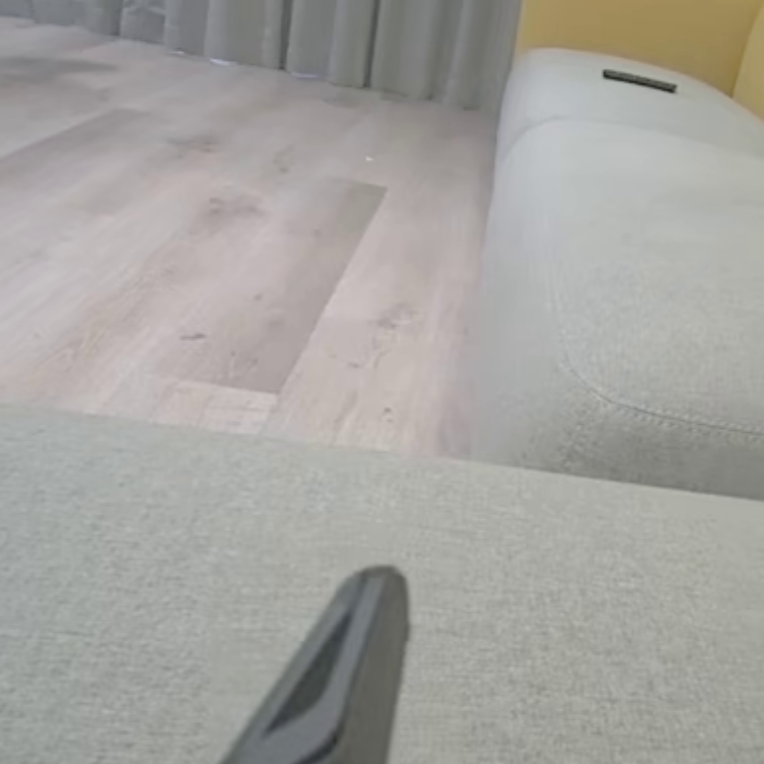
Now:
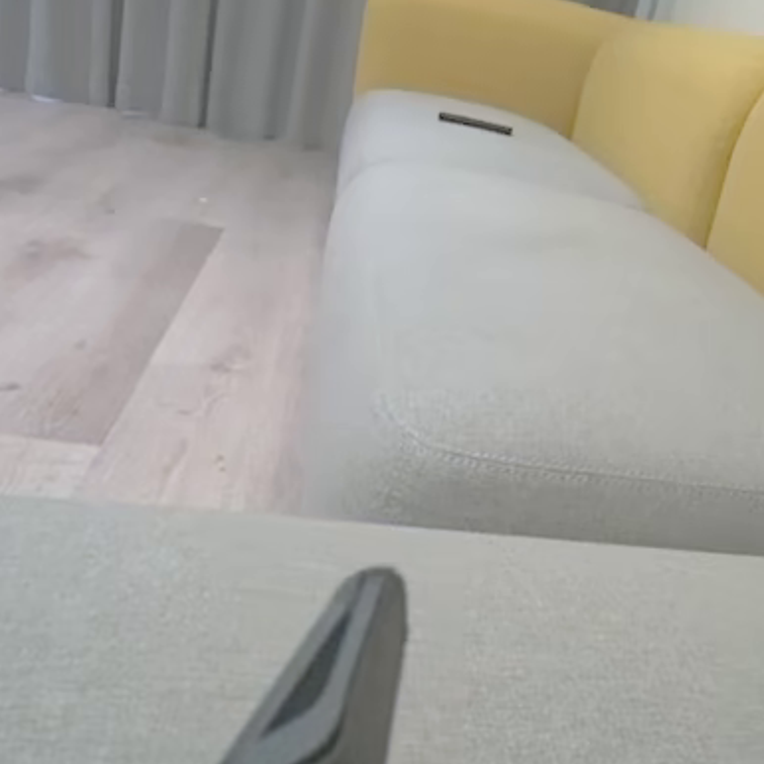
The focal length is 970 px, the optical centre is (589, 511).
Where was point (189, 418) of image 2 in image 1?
[358, 370]
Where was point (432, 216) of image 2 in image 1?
[605, 173]
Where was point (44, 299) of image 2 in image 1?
[224, 253]
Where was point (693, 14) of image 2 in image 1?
out of view
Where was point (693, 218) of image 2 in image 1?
out of view
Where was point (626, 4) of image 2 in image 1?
out of view
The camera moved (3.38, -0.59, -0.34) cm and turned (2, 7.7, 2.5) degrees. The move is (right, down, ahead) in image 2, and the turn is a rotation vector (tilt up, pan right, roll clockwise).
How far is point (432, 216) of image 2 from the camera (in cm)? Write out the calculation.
Same point in image 1: (605, 173)
Lens distortion: small
Corrected for the turn = (605, 173) rotated by (-2, -7.7, -2.5) degrees = (461, 211)
Parallax in x = 461 − 432 = 29 px
Pixels from centre = 461 − 589 = -128 px
Depth = (focal length × move right − pixels from centre × move ahead) ÷ parallax = (970 × 3.38 − (-128) × (-0.34)) ÷ 29 = (3278.6 − 43.52) ÷ 29 = 3235.08 ÷ 29 = 111.6 cm
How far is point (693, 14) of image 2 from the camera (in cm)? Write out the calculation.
Same point in image 1: out of view, so can't triangulate
Estimated depth ≈ 287.3 cm
